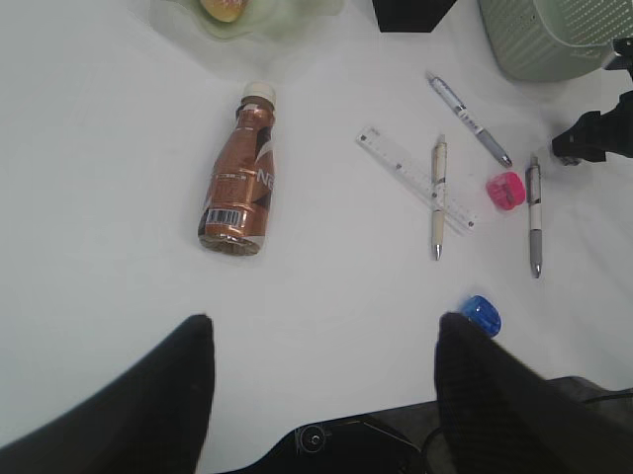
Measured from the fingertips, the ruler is 428 millimeters away.
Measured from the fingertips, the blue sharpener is 411 millimeters away.
